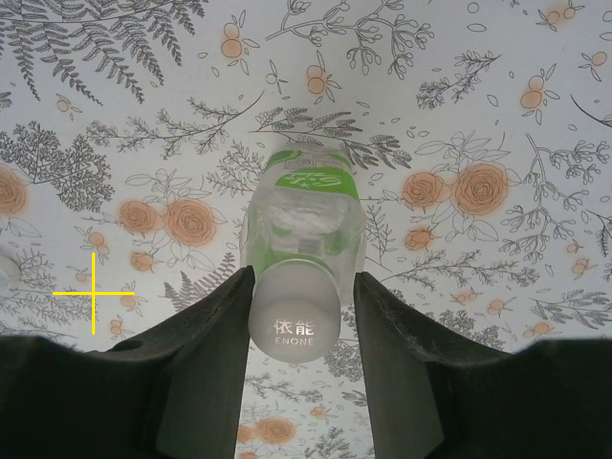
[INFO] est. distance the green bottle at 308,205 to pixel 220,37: 6 inches
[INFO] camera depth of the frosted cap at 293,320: 5 inches
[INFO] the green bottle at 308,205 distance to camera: 6 inches
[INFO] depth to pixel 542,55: 9 inches
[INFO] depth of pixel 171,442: 3 inches
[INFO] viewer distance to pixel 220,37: 9 inches
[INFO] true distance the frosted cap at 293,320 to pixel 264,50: 7 inches
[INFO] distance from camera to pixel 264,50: 9 inches
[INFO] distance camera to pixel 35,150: 11 inches
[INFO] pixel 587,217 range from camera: 11 inches
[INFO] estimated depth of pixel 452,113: 10 inches
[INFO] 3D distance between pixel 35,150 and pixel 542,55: 14 inches
